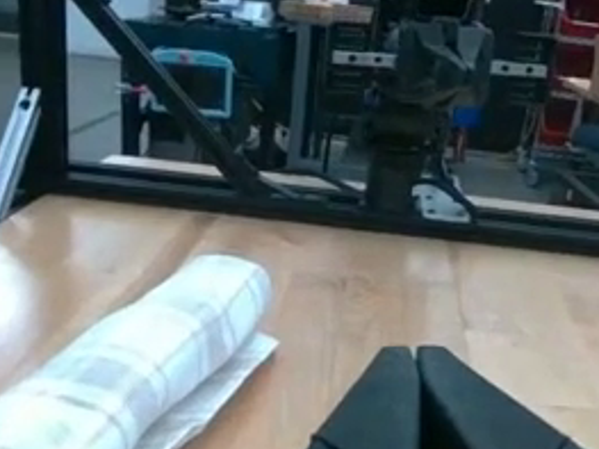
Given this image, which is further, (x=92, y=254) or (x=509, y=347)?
(x=92, y=254)

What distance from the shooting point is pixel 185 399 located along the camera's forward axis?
0.399 m

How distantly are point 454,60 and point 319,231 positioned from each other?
0.262 meters

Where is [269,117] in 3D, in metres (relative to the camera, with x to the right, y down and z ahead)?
(-0.099, -0.376, 2.643)

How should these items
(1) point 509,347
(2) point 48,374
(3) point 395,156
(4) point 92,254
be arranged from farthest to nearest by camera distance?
(3) point 395,156, (4) point 92,254, (1) point 509,347, (2) point 48,374

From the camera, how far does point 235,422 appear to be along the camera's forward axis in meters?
0.408

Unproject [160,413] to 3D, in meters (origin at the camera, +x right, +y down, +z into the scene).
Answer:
(-0.067, 0.093, 0.364)

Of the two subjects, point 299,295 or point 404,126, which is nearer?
point 299,295

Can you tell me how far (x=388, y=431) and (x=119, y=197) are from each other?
0.725m

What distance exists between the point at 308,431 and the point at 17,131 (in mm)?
460

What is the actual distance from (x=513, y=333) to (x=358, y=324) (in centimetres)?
11.7

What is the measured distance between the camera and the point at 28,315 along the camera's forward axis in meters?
0.515

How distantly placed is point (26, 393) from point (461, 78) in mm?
353

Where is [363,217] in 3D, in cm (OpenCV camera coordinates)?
(6.5, -0.6, 74.1)

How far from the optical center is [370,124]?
72.4cm

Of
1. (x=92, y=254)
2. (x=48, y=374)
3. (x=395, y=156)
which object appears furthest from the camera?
(x=395, y=156)

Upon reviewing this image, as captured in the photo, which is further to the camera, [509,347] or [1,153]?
[1,153]

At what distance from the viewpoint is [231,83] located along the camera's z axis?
8.162ft

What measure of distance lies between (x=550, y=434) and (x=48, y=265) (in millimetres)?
571

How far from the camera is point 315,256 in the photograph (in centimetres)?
66.3

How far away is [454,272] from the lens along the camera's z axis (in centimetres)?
65.2

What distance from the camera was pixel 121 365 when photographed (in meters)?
0.351

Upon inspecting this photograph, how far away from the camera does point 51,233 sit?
2.192 feet
